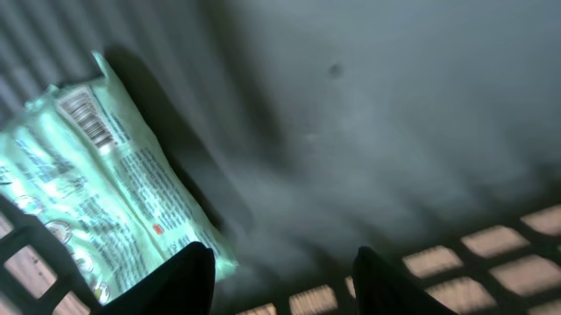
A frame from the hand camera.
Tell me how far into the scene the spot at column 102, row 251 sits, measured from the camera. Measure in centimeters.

Approximately 14.2 centimeters.

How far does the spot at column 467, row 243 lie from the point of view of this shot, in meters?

Approximately 0.165 meters.

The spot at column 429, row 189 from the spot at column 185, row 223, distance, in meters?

Approximately 0.143 meters.

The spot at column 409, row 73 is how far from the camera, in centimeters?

Approximately 14.8 centimeters.

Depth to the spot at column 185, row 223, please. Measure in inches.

Approximately 5.6 inches.

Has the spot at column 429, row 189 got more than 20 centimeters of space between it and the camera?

No.

